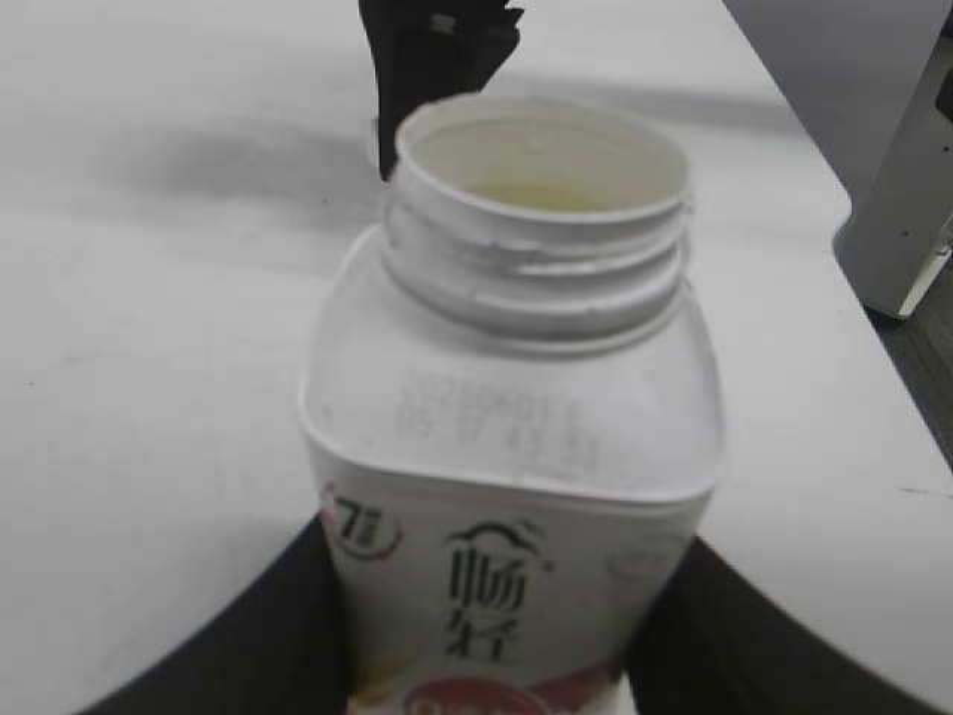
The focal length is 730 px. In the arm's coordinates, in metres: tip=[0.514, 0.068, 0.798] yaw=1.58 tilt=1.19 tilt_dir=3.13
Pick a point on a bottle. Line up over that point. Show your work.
Bottle: at (533, 565)
Going straight down, the gripper lands at: (473, 675)
Error right in the picture ≈ 0.002 m
Error up in the picture ≈ -0.020 m, after correcting for the viewing angle (in raw pixels, the point is above the landing spot)
Picture right, in the arm's axes = (cos(yaw), sin(yaw)) = (cos(1.58), sin(1.58)) = (-0.009, 1.000)
Picture up, in the arm's axes = (-sin(yaw), cos(yaw)) = (-1.000, -0.009)
Move = error right × picture right + error up × picture up = 0.002 × (-0.009, 1.000) + (-0.020) × (-1.000, -0.009) = (0.020, 0.002) m
New position = tip + move = (0.514, 0.068) + (0.020, 0.002) = (0.534, 0.070) m
Distance to move = √(0.020² + 0.002²) = 0.02010 m
Lined up to begin with (within 0.02 m)? 0.02010 ≥ 0.02, so no
